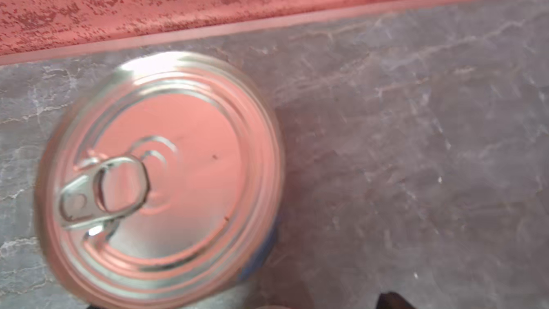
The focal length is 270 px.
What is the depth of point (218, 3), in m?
0.265
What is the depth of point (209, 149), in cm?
9.3
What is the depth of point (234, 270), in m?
0.079
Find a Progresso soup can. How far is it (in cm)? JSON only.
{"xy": [160, 178], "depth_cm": 9.3}
